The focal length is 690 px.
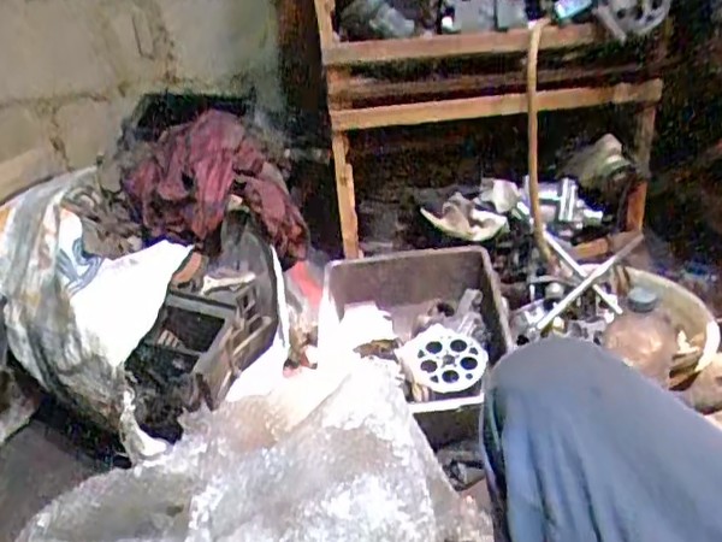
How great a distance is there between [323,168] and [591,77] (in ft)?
1.65

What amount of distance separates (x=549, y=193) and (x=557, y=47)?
272 mm

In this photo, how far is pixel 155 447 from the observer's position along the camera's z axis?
3.378 ft

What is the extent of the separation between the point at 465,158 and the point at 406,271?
0.47 meters

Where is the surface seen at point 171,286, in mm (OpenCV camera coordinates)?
(-290, 23, 1063)

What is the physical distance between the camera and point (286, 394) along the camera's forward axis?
4.115 feet

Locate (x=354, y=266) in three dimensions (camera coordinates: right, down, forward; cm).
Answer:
(-1.3, -0.8, 138.2)

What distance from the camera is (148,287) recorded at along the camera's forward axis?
42.72 inches

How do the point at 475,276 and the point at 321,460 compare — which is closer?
the point at 321,460

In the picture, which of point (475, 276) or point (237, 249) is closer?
point (237, 249)

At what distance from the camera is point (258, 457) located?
764 mm

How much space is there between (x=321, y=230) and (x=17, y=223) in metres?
0.54

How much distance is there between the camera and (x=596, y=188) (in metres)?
1.37

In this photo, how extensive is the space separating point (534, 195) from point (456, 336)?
0.34 metres

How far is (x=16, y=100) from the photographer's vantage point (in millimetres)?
1462

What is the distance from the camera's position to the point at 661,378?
1.18 metres

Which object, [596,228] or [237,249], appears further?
[596,228]

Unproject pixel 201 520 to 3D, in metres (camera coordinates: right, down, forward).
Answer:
(-0.171, 0.269, 0.747)

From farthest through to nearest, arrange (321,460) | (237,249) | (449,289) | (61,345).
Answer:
(449,289), (237,249), (61,345), (321,460)

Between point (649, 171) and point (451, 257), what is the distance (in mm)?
443

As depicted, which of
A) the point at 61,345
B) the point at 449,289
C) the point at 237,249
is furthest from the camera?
the point at 449,289

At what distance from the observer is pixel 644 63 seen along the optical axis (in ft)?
4.03

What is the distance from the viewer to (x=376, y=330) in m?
1.21
